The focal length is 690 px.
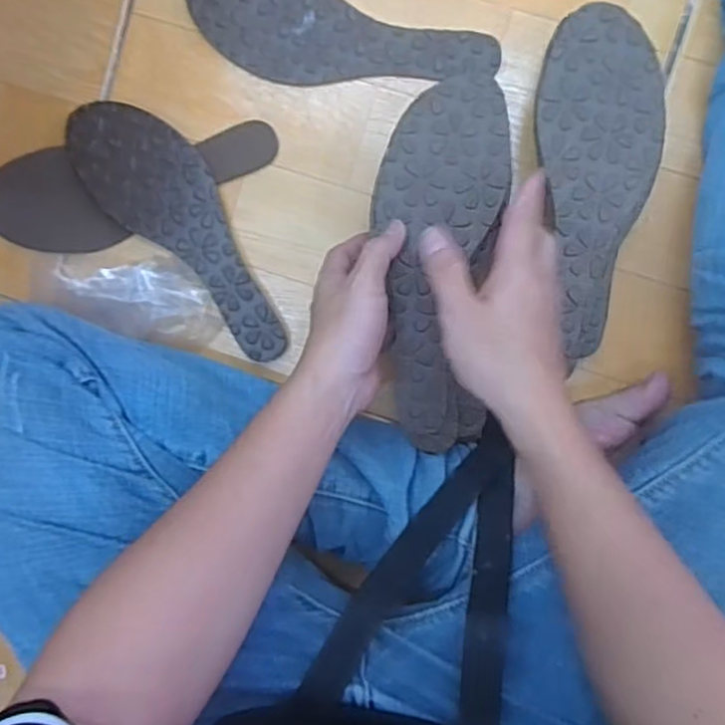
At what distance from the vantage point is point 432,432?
48.2cm

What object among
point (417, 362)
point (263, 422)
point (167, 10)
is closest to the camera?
point (263, 422)

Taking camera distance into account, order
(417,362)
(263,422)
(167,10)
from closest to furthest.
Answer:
(263,422) → (417,362) → (167,10)

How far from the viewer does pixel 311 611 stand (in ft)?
1.46

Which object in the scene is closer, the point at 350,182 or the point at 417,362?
the point at 417,362

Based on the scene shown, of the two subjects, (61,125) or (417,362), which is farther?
(61,125)

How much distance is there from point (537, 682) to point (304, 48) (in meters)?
0.47

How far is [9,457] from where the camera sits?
415 millimetres

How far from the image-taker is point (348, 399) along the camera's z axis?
0.42m

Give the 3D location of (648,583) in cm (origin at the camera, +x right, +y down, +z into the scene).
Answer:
(14.4, 11.1, 35.0)

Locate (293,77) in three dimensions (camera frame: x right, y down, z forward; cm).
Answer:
(-5.2, -21.6, 52.5)

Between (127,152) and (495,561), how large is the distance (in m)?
0.41

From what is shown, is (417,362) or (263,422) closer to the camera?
(263,422)

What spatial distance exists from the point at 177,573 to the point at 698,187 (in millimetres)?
429

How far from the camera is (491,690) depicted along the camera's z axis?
16.06 inches

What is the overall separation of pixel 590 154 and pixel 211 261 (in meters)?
0.28

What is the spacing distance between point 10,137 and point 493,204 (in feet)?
1.22

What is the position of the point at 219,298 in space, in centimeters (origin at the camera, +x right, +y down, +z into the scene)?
(-11.0, -4.9, 53.4)

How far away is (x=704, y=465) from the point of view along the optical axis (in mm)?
405

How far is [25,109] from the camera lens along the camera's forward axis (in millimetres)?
532

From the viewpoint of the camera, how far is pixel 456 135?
1.512 ft

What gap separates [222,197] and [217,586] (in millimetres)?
300

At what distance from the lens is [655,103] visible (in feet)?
1.51
